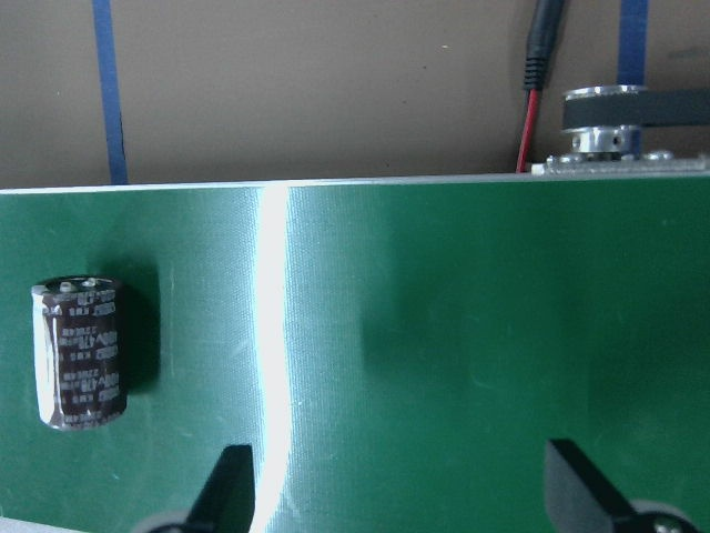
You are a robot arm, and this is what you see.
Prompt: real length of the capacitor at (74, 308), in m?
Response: about 0.056 m

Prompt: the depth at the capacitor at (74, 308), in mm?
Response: about 181 mm

